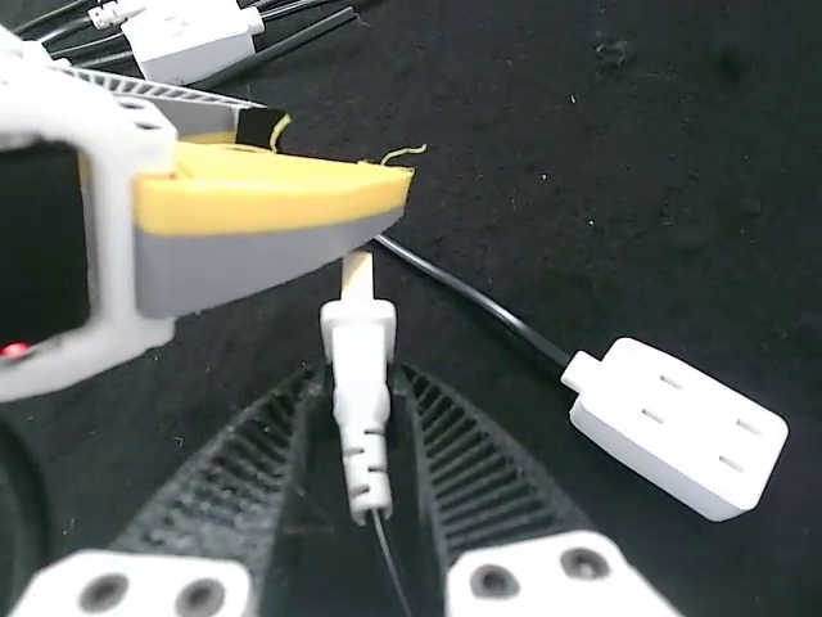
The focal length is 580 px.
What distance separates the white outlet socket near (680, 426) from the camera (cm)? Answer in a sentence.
The depth of the white outlet socket near (680, 426) is 15.2 cm.
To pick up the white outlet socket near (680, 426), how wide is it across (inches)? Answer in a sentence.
The width across the white outlet socket near (680, 426) works out to 1.3 in.
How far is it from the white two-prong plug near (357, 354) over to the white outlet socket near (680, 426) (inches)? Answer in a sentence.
The 3D distance between the white two-prong plug near (357, 354) and the white outlet socket near (680, 426) comes to 3.6 in.
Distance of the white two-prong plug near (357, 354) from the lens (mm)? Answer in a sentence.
The white two-prong plug near (357, 354) sits 116 mm from the camera.
